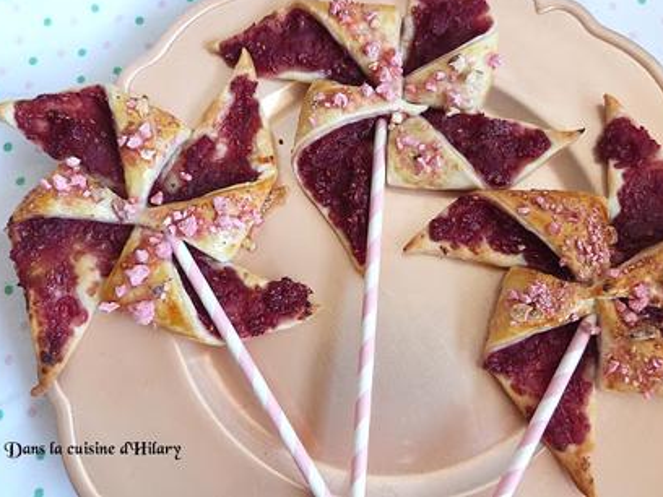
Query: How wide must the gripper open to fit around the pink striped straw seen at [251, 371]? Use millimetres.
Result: It measures about 5 millimetres.
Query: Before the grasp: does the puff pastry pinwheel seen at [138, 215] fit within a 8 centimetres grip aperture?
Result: no
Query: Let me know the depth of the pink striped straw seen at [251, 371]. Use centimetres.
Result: 45 centimetres or so.
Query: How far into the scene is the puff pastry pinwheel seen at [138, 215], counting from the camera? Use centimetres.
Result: It's about 46 centimetres away.
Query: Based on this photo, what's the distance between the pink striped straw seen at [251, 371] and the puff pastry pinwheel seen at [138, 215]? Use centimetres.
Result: Around 7 centimetres, point to point.
